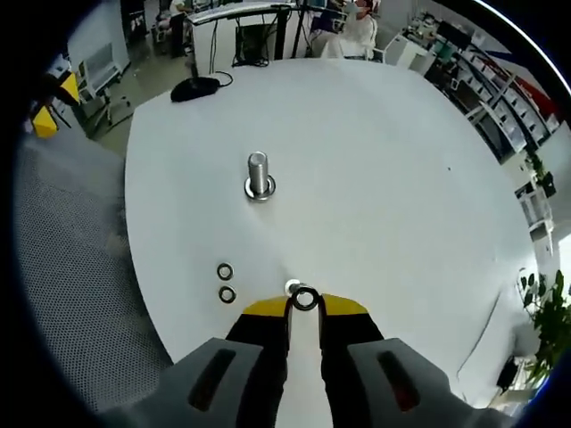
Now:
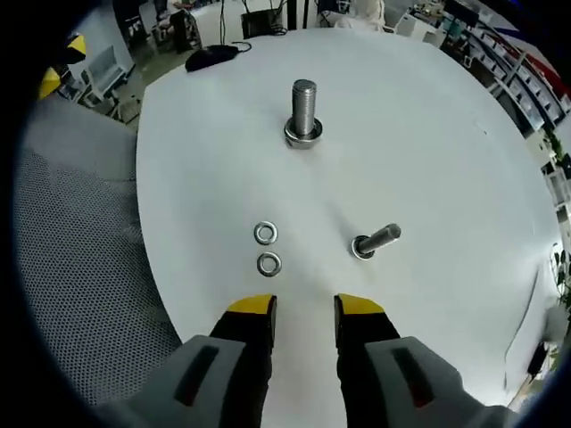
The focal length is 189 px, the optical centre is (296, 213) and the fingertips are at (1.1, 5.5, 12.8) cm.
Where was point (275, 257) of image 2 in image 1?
[232, 289]
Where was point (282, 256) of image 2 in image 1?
[236, 289]
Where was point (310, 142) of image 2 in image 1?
[265, 199]
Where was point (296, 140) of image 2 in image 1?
[253, 197]
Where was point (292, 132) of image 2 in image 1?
[250, 190]
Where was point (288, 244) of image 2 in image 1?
[241, 281]
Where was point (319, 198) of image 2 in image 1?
[269, 246]
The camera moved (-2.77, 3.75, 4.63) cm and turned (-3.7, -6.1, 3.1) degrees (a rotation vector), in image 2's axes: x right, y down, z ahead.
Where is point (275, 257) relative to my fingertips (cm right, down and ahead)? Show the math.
In image 1: (232, 289)
Lens distortion: too large to triangulate
Depth ≈ 14.4 cm
Right of the camera = (x - centre x) × depth / focal length = (275 - 296) × 14.4 / 189 = -1.6 cm
Down from the camera = (y - centre y) × depth / focal length = (257 - 213) × 14.4 / 189 = 3.4 cm
From the fingertips = (right, down, depth) - fingertips = (-1.6, 3.4, 14.4) - (1.1, 5.5, 12.8) = (-2.7, -2.1, 1.6) cm
Between the fingers? no
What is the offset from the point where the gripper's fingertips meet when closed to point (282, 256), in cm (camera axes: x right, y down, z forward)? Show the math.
In image 1: (236, 289)
Lens distortion: too large to triangulate
Depth ≈ 14.5 cm
Right of the camera = (x - centre x) × depth / focal length = (282 - 296) × 14.5 / 189 = -1.1 cm
Down from the camera = (y - centre y) × depth / focal length = (256 - 213) × 14.5 / 189 = 3.3 cm
From the fingertips = (right, down, depth) - fingertips = (-1.1, 3.3, 14.5) - (1.1, 5.5, 12.8) = (-2.2, -2.2, 1.7) cm
Between the fingers? no
